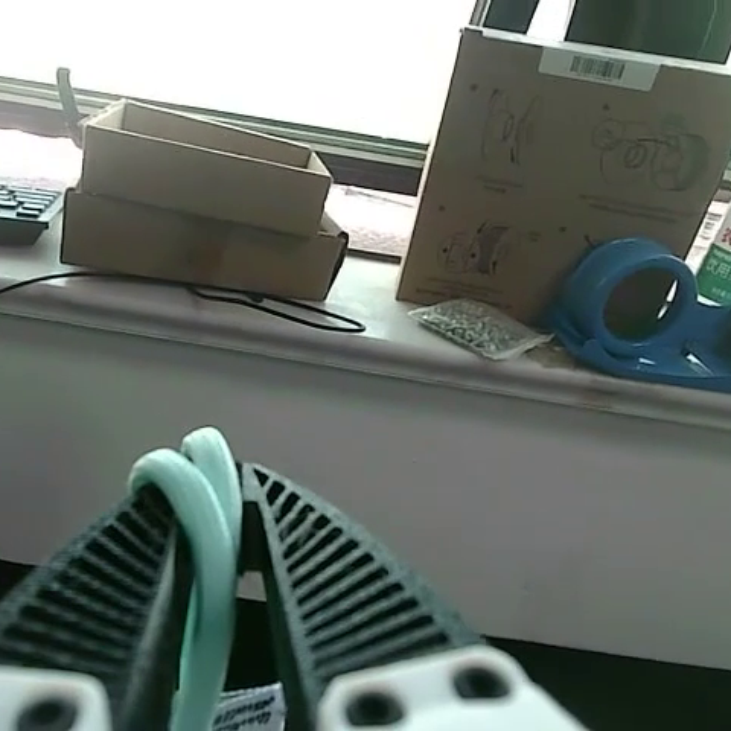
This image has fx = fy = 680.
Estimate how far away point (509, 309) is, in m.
0.521
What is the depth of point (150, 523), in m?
0.115
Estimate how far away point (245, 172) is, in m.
0.439
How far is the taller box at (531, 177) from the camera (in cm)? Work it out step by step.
Actual size ≈ 19.5 cm
Endpoints: (429, 160), (706, 207)
Size in the image = sqrt((706 - 429)^2 + (207 - 160)^2) = 281 px
Depth = focal length * actual size / size in the image = 680 * 19.5 / 281 = 47.2 cm
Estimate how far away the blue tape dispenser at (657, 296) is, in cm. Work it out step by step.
Actual size ≈ 9.1 cm
Endpoints: (646, 379), (665, 248)
Size in the image = sqrt((665 - 646)^2 + (379 - 248)^2) = 132 px
Depth = focal length * actual size / size in the image = 680 * 9.1 / 132 = 46.9 cm
